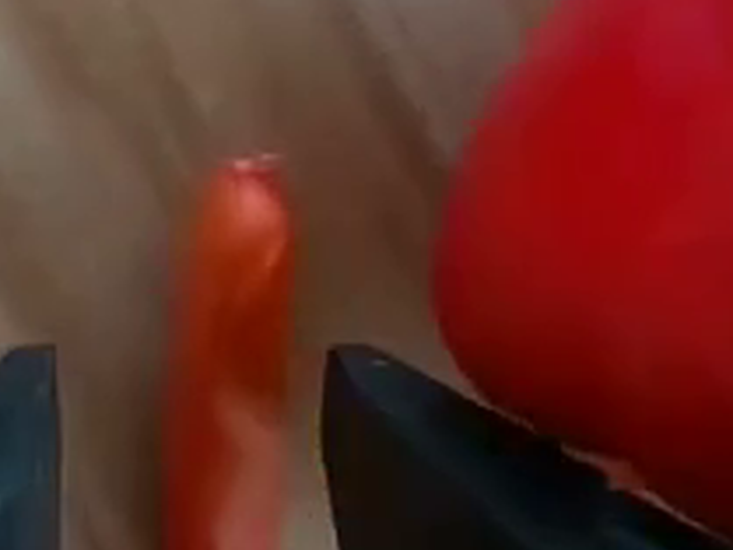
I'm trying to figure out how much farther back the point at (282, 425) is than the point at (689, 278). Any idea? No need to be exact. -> About 0.05 metres.
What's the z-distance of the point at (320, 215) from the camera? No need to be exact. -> The depth is 0.12 metres.
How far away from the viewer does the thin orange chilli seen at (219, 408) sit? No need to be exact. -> 0.12 metres or so.
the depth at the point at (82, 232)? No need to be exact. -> Looks like 0.12 metres.
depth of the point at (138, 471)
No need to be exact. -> 0.12 metres.
